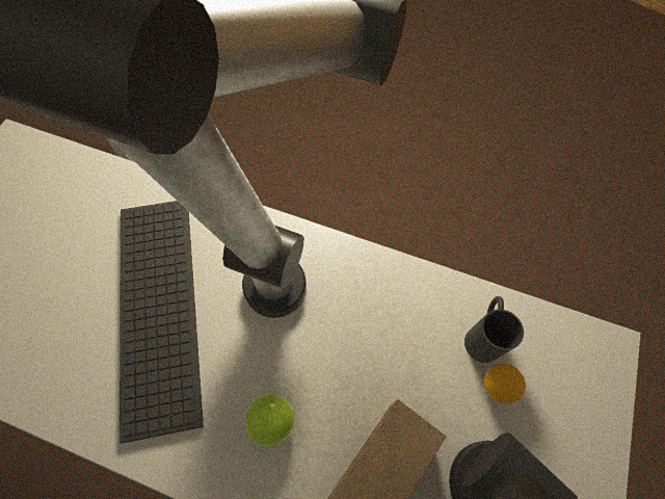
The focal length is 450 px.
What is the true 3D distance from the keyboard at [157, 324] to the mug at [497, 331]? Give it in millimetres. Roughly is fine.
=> Straight line: 597 millimeters.
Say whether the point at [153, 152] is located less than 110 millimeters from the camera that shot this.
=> No
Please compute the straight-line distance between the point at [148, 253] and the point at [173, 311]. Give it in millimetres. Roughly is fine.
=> Close to 130 millimeters.
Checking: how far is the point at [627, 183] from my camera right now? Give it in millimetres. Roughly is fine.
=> That's 2065 millimeters.
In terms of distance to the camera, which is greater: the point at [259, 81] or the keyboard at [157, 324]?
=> The keyboard at [157, 324], I'd say.
